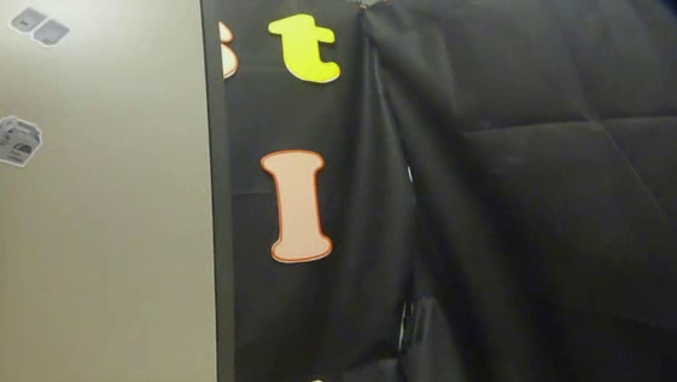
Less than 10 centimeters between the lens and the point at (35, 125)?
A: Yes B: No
B
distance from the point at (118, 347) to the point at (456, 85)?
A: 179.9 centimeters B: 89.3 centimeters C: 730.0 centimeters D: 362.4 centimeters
B
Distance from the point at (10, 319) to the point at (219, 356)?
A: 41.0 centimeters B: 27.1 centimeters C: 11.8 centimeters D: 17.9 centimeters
D
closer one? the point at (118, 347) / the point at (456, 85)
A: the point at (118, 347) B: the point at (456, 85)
A
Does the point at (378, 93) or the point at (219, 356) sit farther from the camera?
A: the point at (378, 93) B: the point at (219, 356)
A
